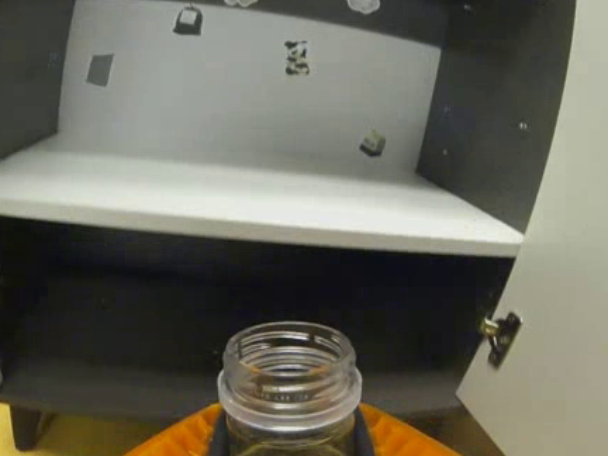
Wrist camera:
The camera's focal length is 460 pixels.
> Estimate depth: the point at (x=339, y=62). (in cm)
The camera is 53.2 cm from the point at (x=339, y=62).
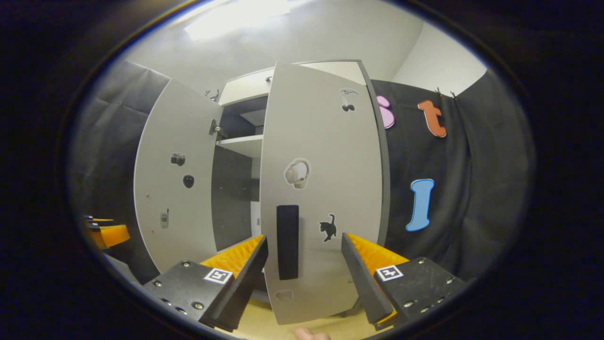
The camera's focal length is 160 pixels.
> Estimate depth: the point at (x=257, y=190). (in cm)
The camera is 71.3 cm from the point at (x=257, y=190).
